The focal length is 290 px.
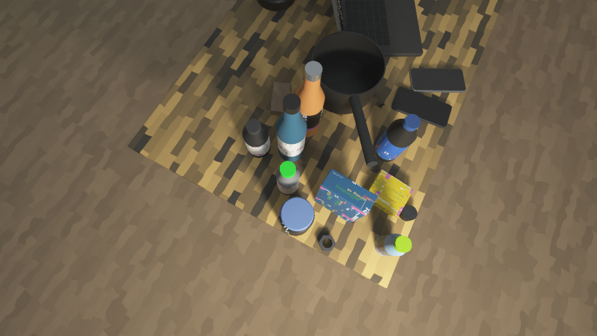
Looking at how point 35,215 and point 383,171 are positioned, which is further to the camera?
point 35,215

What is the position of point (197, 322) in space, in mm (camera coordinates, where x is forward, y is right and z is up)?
(1211, -418, -639)

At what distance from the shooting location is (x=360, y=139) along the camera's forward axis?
0.597 meters

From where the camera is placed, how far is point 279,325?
1.217m

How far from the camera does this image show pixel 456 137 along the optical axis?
148.6 cm

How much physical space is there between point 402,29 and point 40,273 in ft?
5.494

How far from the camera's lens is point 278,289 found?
4.121ft

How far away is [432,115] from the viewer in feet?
2.390

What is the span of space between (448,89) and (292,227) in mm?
548

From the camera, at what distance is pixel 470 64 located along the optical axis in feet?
2.575

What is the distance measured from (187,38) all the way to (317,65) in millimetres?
1387

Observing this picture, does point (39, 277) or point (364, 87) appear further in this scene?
point (39, 277)

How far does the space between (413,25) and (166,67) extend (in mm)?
1270

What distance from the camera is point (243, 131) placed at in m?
0.612

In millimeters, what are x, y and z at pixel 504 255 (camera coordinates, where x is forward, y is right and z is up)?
(1325, 931, -397)

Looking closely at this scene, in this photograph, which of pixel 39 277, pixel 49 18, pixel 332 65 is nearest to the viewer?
pixel 332 65

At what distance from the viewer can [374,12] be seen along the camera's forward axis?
2.653 feet
